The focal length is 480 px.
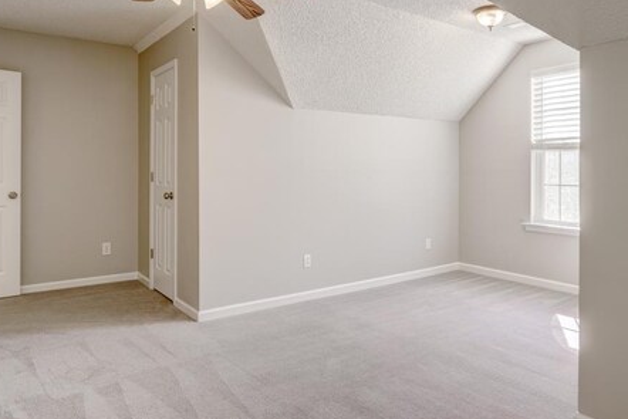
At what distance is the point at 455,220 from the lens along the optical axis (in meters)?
5.57

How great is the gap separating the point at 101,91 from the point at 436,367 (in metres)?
4.26

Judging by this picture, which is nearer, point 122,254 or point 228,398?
point 228,398

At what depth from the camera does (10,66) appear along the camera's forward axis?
462 cm

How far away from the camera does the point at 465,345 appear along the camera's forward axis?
327 cm

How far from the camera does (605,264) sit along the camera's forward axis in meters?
2.05

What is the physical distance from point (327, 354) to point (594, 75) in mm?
2235

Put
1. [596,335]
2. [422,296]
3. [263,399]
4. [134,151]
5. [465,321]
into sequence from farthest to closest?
[134,151], [422,296], [465,321], [263,399], [596,335]

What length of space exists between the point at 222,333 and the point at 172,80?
226 centimetres

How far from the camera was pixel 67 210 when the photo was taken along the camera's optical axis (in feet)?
16.5

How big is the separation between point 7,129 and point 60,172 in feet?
1.98

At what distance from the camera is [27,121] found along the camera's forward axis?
15.6 feet

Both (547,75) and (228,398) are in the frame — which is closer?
(228,398)

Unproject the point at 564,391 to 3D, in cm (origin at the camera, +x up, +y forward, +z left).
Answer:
(-98, 258, -136)

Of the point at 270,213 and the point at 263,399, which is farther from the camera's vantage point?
the point at 270,213

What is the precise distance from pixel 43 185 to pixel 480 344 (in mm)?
4285

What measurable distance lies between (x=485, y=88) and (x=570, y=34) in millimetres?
3261

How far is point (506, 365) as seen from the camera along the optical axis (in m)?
2.94

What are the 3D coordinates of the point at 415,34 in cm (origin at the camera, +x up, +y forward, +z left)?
(147, 388, -86)

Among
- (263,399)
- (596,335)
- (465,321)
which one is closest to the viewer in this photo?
(596,335)

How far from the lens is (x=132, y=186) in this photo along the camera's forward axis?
533 centimetres

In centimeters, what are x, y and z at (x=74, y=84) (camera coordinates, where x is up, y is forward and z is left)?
(128, 493, 242)

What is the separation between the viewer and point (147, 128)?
16.4ft
